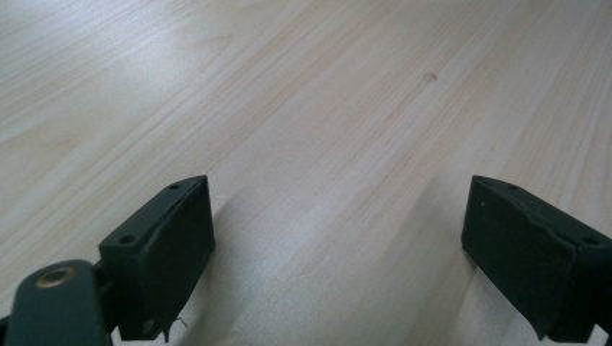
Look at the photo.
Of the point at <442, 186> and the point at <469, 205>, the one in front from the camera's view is the point at <469, 205>.
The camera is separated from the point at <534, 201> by 7.3 centimetres.
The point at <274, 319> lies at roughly 9.3 centimetres from the camera.
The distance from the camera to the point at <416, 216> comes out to 10.8 centimetres.
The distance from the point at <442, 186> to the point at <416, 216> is 1.6 centimetres.
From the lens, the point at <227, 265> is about 10.1 centimetres away.
